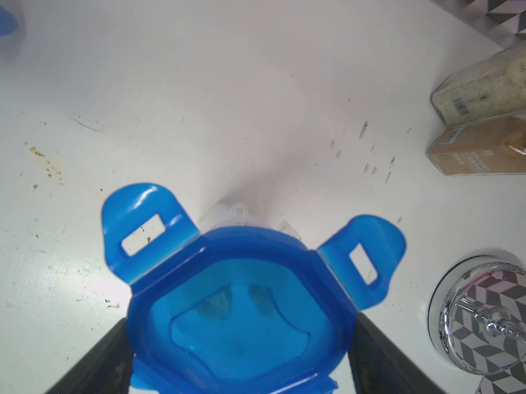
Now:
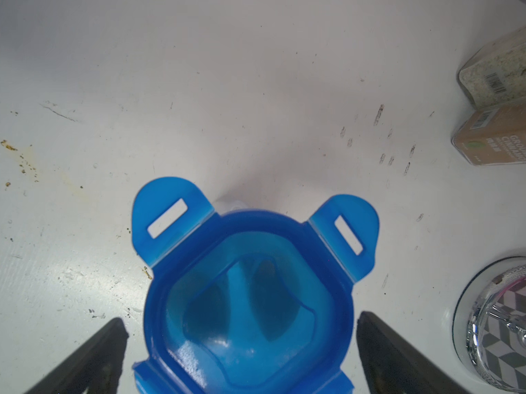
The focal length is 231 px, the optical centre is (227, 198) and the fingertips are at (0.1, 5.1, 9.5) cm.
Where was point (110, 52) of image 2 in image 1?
[130, 72]
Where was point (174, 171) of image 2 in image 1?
[183, 176]
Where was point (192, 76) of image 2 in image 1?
[201, 95]
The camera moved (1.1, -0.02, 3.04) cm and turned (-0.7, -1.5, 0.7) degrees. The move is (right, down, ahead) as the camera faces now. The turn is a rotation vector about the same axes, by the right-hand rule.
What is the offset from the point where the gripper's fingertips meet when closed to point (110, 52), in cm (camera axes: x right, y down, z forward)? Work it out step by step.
Same point in image 1: (130, 72)
Lens distortion: small
Without the rotation = (130, 72) rotated by (0.7, 1.5, -0.7) degrees = (135, 71)
Disparity in x = 135 - 110 = 25 px
Pixels from centre = 135 - 227 = -92 px
Depth = (focal length · move right - pixels from centre · move ahead) / disparity = (231 · 1.1 - (-92) · 3.04) / 25 = (254.1 - (-279.68)) / 25 = 533.78 / 25 = 21.4 cm
Right of the camera ≈ -11.0 cm
Down from the camera ≈ -12.7 cm
From the fingertips = (right, down, depth) - fingertips = (-11.0, -12.7, 21.4) - (0.1, 5.1, 9.5) = (-11.1, -17.8, 11.9) cm
Between the fingers? no
